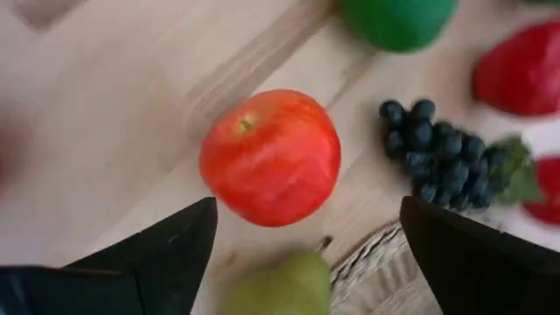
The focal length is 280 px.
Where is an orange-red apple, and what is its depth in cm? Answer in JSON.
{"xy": [269, 157], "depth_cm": 12.4}
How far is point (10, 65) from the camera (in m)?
0.136
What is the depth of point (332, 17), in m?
0.200
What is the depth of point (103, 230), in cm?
16.2
